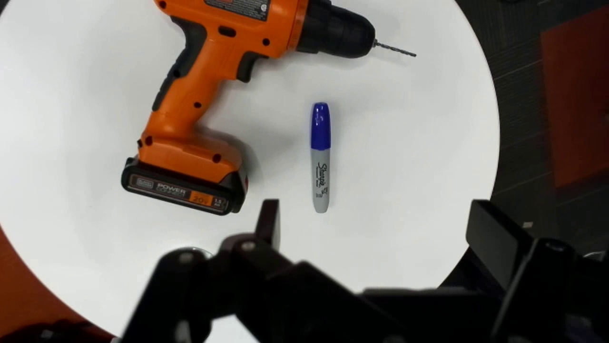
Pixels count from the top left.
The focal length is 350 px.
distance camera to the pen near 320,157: 0.384 m
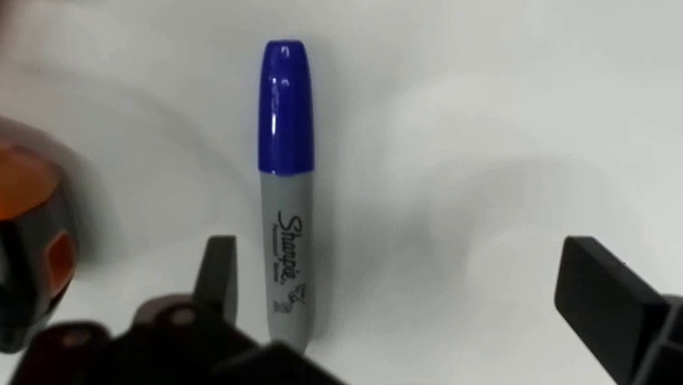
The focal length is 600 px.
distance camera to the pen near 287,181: 0.222 m
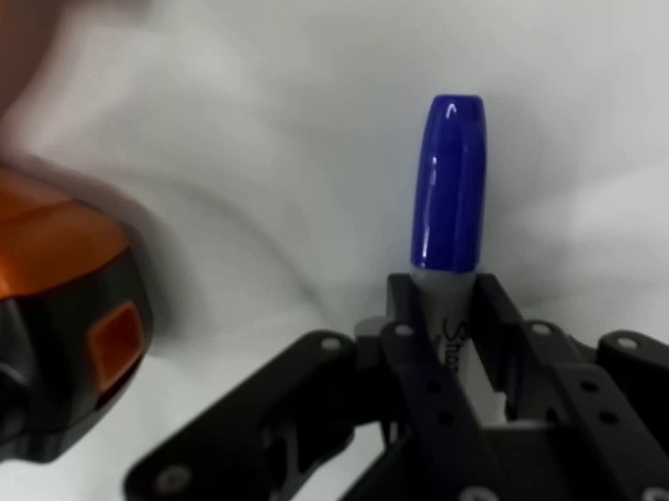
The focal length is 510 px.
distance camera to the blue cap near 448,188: 0.141 m
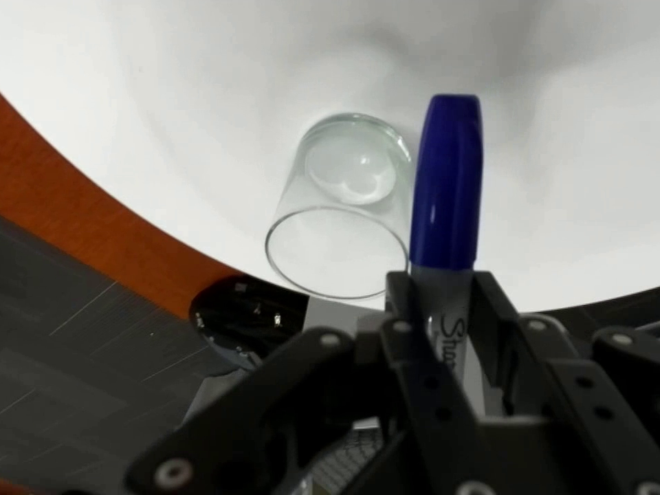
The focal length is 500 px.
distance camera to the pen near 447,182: 0.136 m
